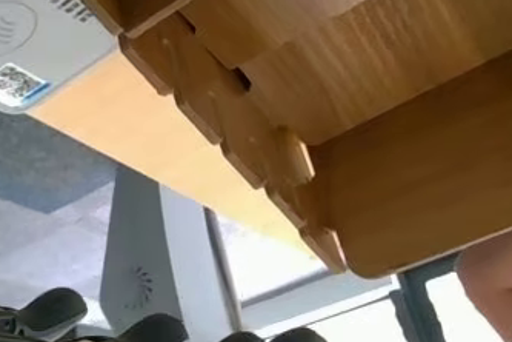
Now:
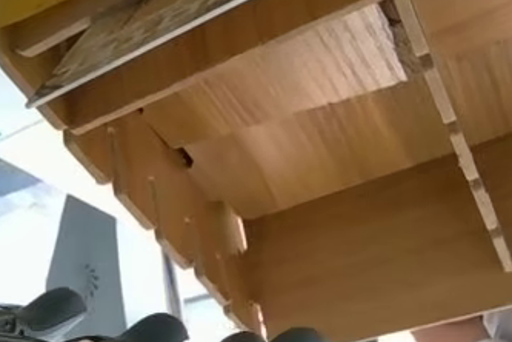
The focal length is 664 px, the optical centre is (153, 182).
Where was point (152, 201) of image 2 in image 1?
[215, 116]
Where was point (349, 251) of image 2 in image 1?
[426, 160]
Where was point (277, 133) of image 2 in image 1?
[336, 37]
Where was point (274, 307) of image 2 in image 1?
[351, 229]
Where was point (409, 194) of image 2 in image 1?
[485, 91]
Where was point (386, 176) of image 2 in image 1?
[457, 77]
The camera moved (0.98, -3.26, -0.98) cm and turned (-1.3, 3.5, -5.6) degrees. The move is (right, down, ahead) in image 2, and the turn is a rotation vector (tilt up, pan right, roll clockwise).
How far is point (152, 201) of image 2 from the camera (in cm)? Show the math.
In image 1: (215, 116)
Lens distortion: small
Corrected for the turn = (215, 116) rotated by (1.3, -3.5, 5.6) degrees = (181, 105)
Shift in y = 105 - 201 = -96 px
Pixels from centre = 105 - 182 = -77 px
Depth = (focal length * move down - pixels from centre * move ahead) / shift = (664 * (-3.26) - (-77) * (-0.98)) / (-96) = (-2164.64 - 75.46) / (-96) = -2240.1 / (-96) = 23.3 cm
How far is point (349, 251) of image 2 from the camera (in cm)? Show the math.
In image 1: (426, 160)
Lens distortion: small
Corrected for the turn = (426, 160) rotated by (1.3, -3.5, 5.6) degrees = (381, 170)
Shift in y = 170 - 251 = -81 px
Pixels from centre = 170 - 182 = -12 px
Depth = (focal length * move down - pixels from centre * move ahead) / shift = (664 * (-3.26) - (-12) * (-0.98)) / (-81) = (-2164.64 - 11.76) / (-81) = -2176.4 / (-81) = 26.9 cm
